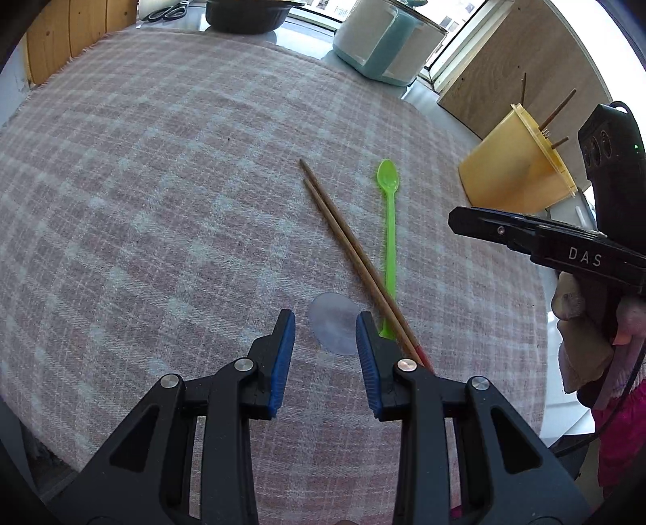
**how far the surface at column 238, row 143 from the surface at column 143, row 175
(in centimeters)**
8 cm.

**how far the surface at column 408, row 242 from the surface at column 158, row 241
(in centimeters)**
20 cm.

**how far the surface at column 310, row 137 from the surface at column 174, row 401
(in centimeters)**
23 cm.

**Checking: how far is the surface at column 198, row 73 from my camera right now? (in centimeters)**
20 cm.

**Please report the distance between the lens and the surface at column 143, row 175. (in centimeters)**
14 cm.

